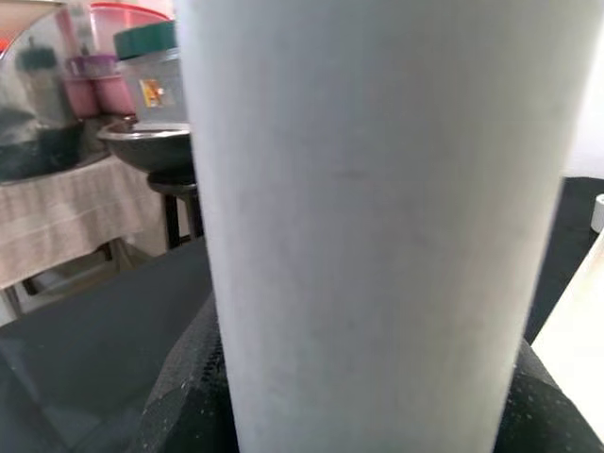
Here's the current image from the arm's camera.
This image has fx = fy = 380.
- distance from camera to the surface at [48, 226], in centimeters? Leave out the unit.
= 83.3
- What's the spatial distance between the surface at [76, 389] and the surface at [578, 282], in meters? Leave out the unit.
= 0.369
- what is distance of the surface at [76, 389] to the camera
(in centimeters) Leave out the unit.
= 25.5
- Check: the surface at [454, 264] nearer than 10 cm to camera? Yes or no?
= yes
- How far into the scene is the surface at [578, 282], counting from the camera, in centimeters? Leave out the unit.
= 29.1
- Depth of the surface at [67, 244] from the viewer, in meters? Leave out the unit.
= 0.866
